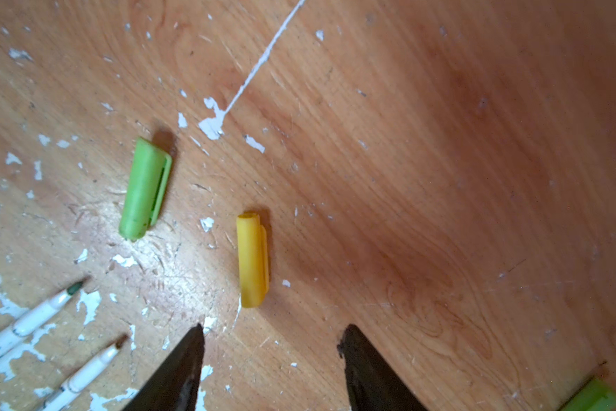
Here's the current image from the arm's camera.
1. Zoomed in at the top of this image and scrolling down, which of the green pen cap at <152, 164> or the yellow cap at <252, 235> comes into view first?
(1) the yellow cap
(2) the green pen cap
(2) the green pen cap
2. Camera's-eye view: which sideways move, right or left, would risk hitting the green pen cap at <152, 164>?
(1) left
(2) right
(1) left
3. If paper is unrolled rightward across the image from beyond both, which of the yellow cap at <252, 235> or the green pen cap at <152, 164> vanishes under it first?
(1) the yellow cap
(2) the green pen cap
(2) the green pen cap
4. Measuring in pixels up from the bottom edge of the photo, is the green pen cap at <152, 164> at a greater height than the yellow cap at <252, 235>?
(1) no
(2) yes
(2) yes
